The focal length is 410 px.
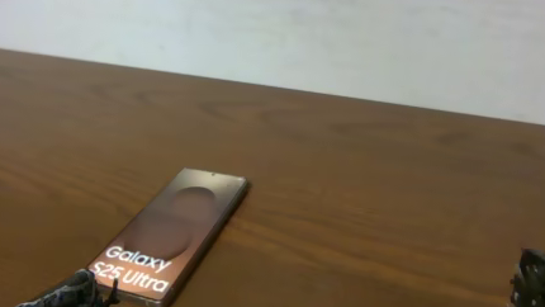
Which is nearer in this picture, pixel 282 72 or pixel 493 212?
pixel 493 212

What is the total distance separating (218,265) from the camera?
336 mm

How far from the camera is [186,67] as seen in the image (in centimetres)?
69.4

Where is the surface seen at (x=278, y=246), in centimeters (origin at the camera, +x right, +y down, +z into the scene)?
(0.6, 7.9, 35.2)

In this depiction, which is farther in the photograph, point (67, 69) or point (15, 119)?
point (67, 69)

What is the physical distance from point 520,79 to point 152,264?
49.2cm

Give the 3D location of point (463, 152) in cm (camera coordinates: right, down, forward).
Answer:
(22.8, -0.1, 47.7)

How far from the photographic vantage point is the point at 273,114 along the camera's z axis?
0.57 meters

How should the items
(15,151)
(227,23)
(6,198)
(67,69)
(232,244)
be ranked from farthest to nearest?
(67,69) > (227,23) > (15,151) > (6,198) > (232,244)

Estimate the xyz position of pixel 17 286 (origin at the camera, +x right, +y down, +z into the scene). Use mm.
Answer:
(-196, 102, 326)

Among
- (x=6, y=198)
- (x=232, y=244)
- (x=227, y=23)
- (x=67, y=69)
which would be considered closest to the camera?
(x=232, y=244)

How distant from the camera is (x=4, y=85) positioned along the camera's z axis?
26.78 inches

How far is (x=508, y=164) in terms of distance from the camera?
1.485ft

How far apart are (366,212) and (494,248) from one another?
4.48 inches

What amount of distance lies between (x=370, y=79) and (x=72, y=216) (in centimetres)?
41.7

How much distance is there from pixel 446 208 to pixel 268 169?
0.19 metres

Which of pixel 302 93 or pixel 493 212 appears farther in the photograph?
pixel 302 93

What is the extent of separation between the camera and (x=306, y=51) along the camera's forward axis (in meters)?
0.60

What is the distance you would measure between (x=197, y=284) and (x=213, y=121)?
27.9cm

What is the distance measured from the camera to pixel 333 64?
598 millimetres

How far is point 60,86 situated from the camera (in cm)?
67.2

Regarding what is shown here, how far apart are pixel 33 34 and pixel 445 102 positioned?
73.7 cm

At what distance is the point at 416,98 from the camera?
579 mm
